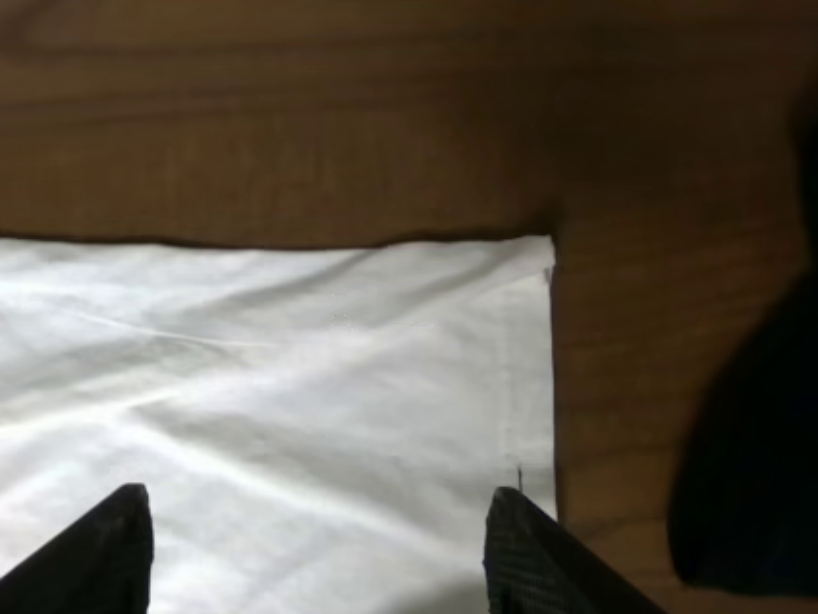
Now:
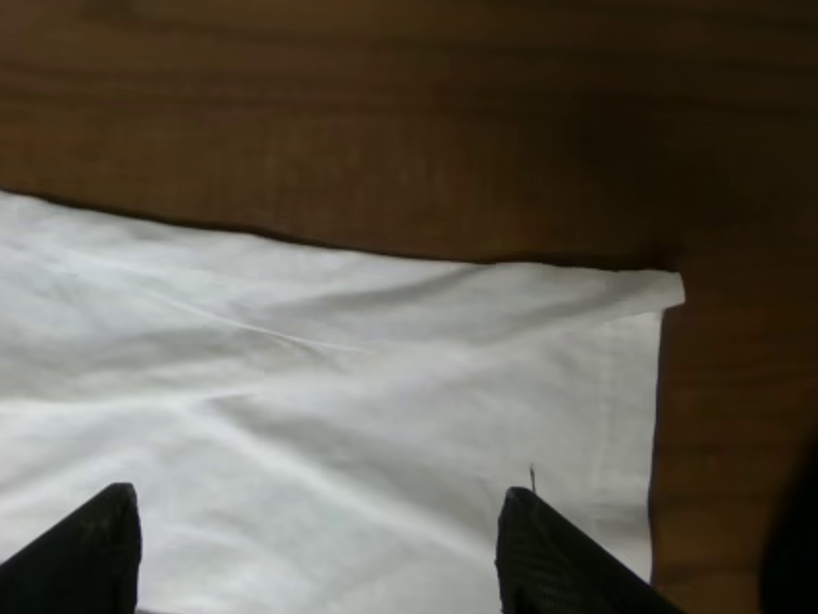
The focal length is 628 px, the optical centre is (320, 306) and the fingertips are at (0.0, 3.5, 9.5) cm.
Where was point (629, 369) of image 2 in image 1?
[524, 335]
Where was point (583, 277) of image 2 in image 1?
[467, 250]
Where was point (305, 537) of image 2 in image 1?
[234, 531]
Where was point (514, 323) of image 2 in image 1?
[405, 301]
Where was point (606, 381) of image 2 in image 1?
[503, 349]
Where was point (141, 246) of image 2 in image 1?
[54, 267]
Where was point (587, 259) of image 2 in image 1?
[474, 232]
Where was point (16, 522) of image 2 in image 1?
out of view
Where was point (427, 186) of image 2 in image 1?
[318, 179]
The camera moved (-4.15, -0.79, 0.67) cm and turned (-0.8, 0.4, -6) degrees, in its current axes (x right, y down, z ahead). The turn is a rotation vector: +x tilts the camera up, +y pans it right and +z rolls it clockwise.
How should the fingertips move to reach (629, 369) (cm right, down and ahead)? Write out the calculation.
Match in image 1: (524, 335)
Lens distortion: small
Corrected for the turn = (524, 335) rotated by (0.8, -0.4, 6) degrees = (515, 347)
Disparity in x = 515 - 629 = -114 px
Pixels from centre = 515 - 320 = 195 px
Depth = (focal length * move right - pixels from centre * move ahead) / disparity = (628 * (-4.15) - 195 * 0.67) / (-114) = (-2606.2 - 130.65) / (-114) = -2736.85 / (-114) = 24.0 cm
Right of the camera = (x - centre x) * depth / focal length = (629 - 320) * 24.0 / 628 = 11.8 cm
Down from the camera = (y - centre y) * depth / focal length = (369 - 306) * 24.0 / 628 = 2.4 cm
Offset = (right, down, depth) - fingertips = (11.8, 2.4, 24.0) - (0.0, 3.5, 9.5) = (11.8, -1.1, 14.5) cm
Would the fingertips close on that exact spot? no
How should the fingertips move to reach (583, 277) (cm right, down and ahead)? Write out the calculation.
Match in image 1: (467, 250)
Lens distortion: small
Corrected for the turn = (467, 250) rotated by (0.8, -0.4, 6) degrees = (468, 257)
Disparity in x = 468 - 583 = -115 px
Pixels from centre = 468 - 320 = 148 px
Depth = (focal length * move right - pixels from centre * move ahead) / disparity = (628 * (-4.15) - 148 * 0.67) / (-115) = (-2606.2 - 99.16) / (-115) = -2705.36 / (-115) = 23.5 cm
Right of the camera = (x - centre x) * depth / focal length = (583 - 320) * 23.5 / 628 = 9.8 cm
Down from the camera = (y - centre y) * depth / focal length = (277 - 306) * 23.5 / 628 = -1.1 cm
Offset = (right, down, depth) - fingertips = (9.8, -1.1, 23.5) - (0.0, 3.5, 9.5) = (9.8, -4.6, 14.0) cm
Would the fingertips close on that exact spot? no
